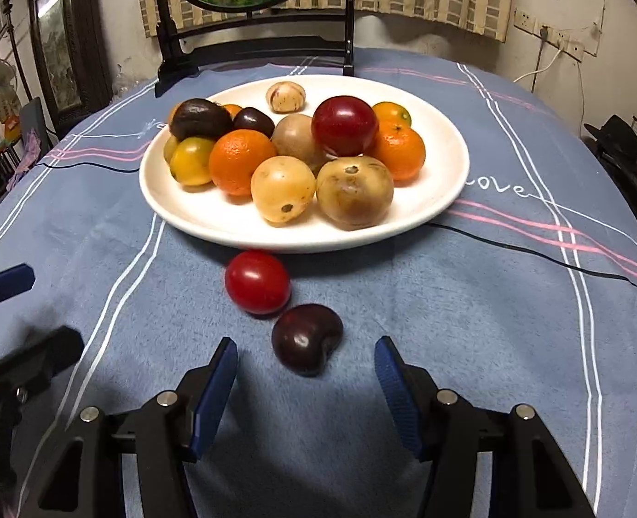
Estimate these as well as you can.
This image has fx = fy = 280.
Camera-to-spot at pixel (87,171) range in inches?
9.3 in.
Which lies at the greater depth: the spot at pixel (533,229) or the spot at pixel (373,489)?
The spot at pixel (533,229).
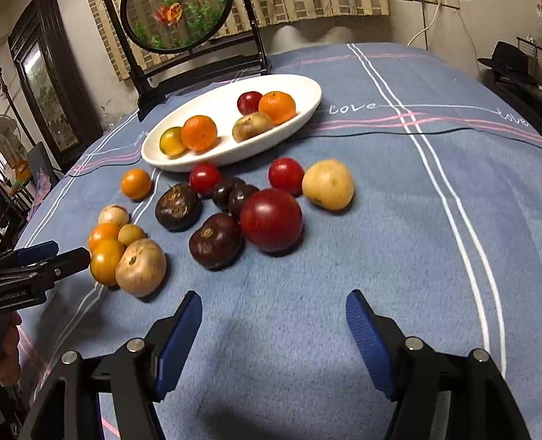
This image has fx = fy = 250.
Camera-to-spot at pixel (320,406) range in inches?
3.7 in.
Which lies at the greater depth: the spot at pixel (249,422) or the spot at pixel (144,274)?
The spot at pixel (144,274).
